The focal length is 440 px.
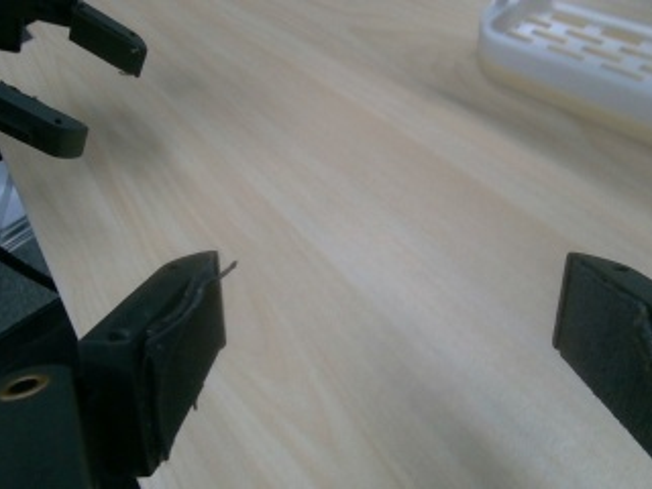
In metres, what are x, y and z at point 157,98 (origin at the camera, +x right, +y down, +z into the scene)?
(-0.117, -0.102, 0.315)

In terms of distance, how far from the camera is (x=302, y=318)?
190 millimetres

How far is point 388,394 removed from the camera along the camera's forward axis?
0.539 ft

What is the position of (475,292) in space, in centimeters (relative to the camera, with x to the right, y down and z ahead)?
(6.2, 2.0, 17.9)

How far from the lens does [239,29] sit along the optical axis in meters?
0.347

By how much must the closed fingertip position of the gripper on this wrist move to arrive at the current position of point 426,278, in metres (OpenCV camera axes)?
(0.029, 0.008, 0.076)

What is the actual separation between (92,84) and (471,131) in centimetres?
28.6

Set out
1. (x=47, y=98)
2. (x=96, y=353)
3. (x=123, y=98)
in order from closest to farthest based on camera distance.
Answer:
(x=96, y=353)
(x=123, y=98)
(x=47, y=98)

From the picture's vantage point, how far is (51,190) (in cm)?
28.1

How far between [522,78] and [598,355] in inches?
7.57

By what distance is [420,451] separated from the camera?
15.0 cm

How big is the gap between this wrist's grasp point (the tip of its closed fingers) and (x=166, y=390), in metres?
0.059

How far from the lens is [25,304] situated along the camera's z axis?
3.735 ft

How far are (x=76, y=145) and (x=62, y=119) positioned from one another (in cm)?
1.3

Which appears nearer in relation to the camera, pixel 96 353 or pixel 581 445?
pixel 96 353

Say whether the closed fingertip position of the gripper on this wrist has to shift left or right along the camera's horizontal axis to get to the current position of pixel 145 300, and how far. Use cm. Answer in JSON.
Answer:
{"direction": "left", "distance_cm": 4.5}

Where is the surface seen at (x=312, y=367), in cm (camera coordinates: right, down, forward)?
(-0.5, 4.9, 17.7)

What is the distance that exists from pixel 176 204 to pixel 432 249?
0.468 ft

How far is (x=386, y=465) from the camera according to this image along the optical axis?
0.151m

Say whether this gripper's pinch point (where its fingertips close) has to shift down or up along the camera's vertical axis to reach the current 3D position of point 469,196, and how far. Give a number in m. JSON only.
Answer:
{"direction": "up", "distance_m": 0.029}

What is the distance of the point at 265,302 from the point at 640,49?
0.231 metres

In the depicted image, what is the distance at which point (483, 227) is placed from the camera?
0.196 meters

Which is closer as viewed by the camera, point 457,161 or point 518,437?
point 518,437

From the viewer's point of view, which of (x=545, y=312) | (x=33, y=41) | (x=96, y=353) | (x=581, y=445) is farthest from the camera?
(x=33, y=41)

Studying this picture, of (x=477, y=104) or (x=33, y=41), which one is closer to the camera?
(x=477, y=104)

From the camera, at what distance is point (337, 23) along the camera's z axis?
0.323 m
